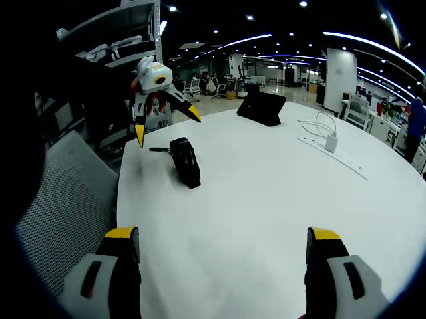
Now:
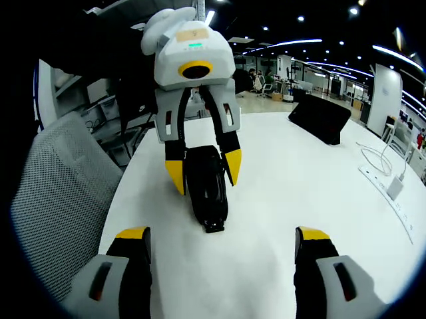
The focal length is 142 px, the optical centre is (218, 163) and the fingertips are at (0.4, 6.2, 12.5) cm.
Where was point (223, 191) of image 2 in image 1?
[194, 162]
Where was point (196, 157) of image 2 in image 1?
[175, 143]
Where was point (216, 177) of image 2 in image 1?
[190, 151]
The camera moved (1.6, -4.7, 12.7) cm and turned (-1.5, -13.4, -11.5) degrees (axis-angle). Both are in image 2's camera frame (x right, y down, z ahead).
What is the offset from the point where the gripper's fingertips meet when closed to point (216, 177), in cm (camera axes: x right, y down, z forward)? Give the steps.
Match in image 1: (190, 151)
Lens distortion: small
With the camera's turn undone = (190, 151) rotated by (1.5, 13.4, 11.5) degrees = (227, 146)
Disparity in y = 146 - 177 = -31 px
Pixels from centre = 146 - 163 = -17 px
Depth = (focal length · move down - pixels from centre · move ahead) / disparity = (142 · (-4.7) - (-17) · 12.7) / (-31) = (-667.4 - (-215.9)) / (-31) = -451.5 / (-31) = 14.6 cm
Right of the camera = (x - centre x) · depth / focal length = (216 - 218) · 14.6 / 142 = -0.2 cm
Down from the camera = (y - centre y) · depth / focal length = (177 - 163) · 14.6 / 142 = 1.4 cm
From the fingertips = (right, down, depth) - fingertips = (-0.2, 1.4, 14.6) - (0.4, 6.2, 12.5) = (-0.6, -4.8, 2.1) cm
Between the fingers? no
